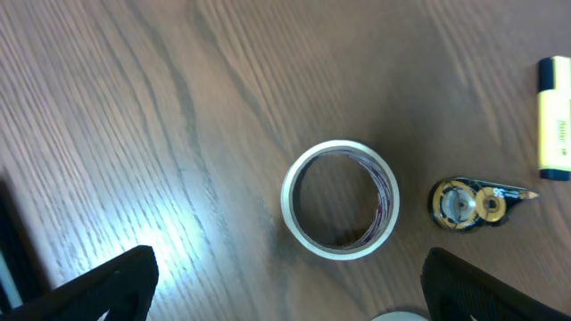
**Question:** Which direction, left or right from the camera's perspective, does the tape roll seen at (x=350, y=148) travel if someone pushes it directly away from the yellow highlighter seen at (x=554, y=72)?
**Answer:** left

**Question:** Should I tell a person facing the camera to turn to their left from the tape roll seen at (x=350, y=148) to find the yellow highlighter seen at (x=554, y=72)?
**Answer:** yes

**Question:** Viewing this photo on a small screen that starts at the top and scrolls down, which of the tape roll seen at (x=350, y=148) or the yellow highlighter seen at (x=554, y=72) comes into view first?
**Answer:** the yellow highlighter

